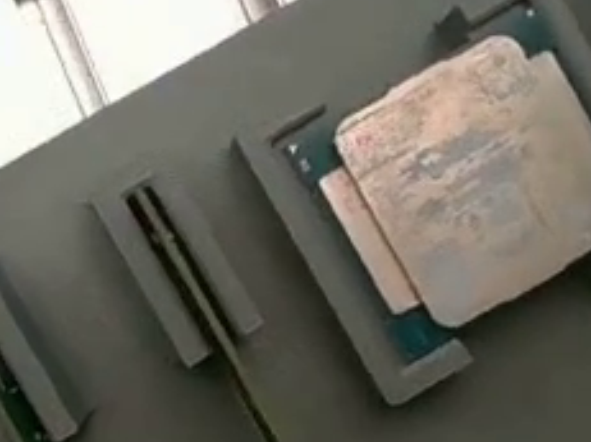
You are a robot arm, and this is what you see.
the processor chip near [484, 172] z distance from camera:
18.0 cm.
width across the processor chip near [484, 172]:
4.4 cm.
